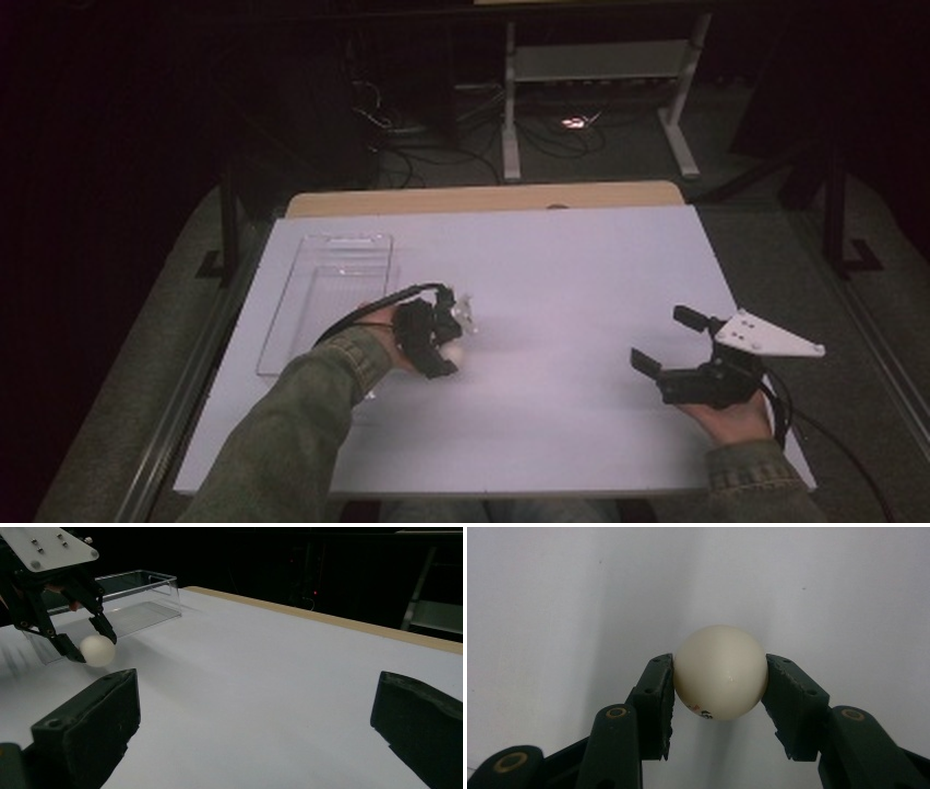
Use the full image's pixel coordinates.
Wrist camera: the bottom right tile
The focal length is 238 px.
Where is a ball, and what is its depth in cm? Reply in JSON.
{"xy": [720, 672], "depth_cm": 7.6}
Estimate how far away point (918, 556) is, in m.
0.129
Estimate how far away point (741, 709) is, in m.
0.079
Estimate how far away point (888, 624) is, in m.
0.132
